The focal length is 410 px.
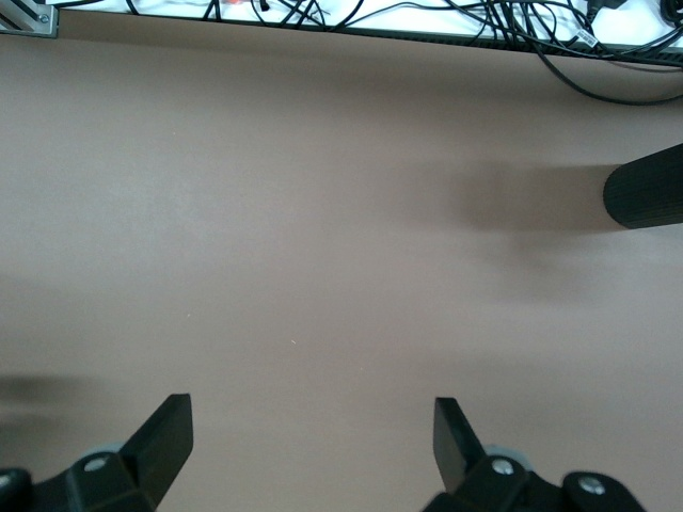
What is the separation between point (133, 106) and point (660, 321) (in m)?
0.813

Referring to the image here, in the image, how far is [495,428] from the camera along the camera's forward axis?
0.582 m

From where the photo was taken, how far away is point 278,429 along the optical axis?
0.574 meters

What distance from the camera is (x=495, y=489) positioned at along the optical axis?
0.316 feet

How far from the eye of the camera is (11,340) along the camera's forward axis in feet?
1.859

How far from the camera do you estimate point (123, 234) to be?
0.573 metres

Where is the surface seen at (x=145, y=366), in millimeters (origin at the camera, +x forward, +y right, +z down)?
(571, -276, 151)

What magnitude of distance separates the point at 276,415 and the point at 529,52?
0.633 metres

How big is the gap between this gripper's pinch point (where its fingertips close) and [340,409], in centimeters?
44.0

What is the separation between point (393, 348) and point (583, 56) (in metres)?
0.501

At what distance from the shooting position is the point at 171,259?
0.574 meters

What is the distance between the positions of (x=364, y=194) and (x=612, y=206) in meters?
0.351

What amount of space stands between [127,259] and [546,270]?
0.593 metres

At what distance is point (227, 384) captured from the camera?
22.58 inches

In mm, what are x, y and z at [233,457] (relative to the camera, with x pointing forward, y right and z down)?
(572, -155, 278)

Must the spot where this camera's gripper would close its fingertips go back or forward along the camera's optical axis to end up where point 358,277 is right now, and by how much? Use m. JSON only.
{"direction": "forward", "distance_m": 0.417}

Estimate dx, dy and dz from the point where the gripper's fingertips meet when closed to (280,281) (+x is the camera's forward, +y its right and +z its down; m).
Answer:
(0.414, -0.079, -0.027)

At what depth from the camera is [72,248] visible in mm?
571

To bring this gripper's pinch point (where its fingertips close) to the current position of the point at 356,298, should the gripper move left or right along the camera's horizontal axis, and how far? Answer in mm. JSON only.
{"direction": "right", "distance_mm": 29}

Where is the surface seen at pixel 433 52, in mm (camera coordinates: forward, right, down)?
(590, 129, -295)

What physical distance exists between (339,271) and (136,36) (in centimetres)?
44.0

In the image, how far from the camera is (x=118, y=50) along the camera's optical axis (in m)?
0.578
